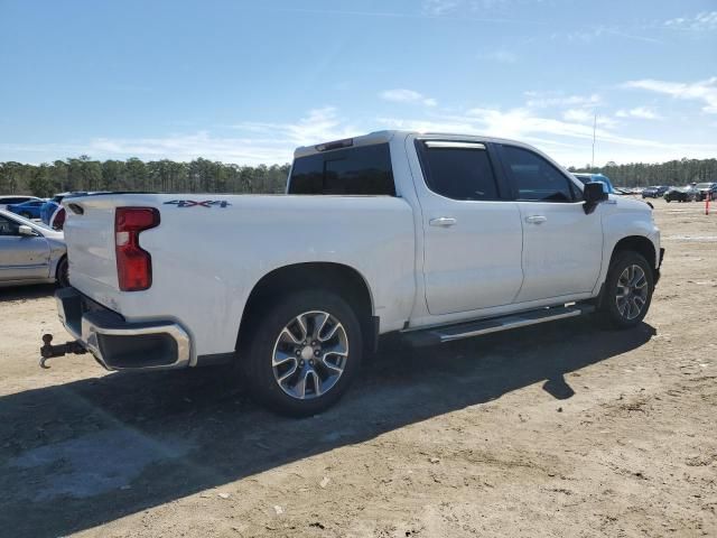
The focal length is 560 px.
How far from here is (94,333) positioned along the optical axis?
336 centimetres

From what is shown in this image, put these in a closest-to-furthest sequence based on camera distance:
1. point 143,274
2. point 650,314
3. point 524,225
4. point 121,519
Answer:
point 121,519
point 143,274
point 524,225
point 650,314

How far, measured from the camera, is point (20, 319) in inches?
288

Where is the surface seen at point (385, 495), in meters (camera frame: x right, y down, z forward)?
(0.14, 1.19, 2.94)

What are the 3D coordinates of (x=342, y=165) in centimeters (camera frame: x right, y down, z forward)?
(-15, -94, 507)

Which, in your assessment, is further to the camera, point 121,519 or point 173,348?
point 173,348

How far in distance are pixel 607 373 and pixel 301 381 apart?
2.74 metres

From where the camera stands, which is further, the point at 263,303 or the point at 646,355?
the point at 646,355

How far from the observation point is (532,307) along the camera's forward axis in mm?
5285

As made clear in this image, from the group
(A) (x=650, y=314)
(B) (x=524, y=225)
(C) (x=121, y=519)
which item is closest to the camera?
(C) (x=121, y=519)

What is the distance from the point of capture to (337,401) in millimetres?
4094

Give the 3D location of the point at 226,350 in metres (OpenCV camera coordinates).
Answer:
(-0.84, 0.52, 3.57)

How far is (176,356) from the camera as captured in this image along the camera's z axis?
3.36 metres

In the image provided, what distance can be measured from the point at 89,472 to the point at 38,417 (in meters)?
1.10

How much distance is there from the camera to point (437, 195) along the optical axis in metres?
4.48

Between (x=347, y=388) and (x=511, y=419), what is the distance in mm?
1181

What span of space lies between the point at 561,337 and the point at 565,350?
0.50m

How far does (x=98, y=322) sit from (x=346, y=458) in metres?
1.69

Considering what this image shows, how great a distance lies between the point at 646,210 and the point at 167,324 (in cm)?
545

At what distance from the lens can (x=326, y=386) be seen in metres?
4.02

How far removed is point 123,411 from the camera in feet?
13.5

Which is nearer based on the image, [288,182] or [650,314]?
[288,182]

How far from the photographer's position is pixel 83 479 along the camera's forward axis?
3121 millimetres
